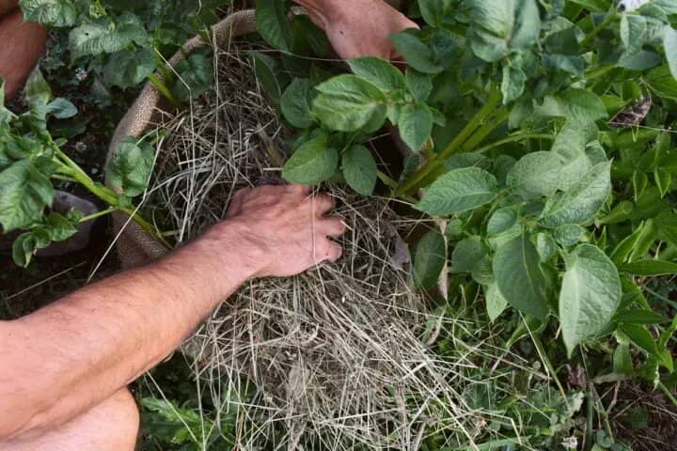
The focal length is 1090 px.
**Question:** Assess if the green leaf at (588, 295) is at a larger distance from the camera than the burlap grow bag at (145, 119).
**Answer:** No.

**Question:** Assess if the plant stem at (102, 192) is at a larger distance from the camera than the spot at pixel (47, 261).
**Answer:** No.

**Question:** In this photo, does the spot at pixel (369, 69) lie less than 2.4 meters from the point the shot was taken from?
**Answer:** Yes.

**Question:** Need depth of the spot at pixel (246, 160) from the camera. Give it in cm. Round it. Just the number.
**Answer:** 121

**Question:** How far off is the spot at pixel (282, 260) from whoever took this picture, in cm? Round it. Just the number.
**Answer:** 118

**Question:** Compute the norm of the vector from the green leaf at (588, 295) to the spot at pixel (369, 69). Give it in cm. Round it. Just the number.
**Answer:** 27

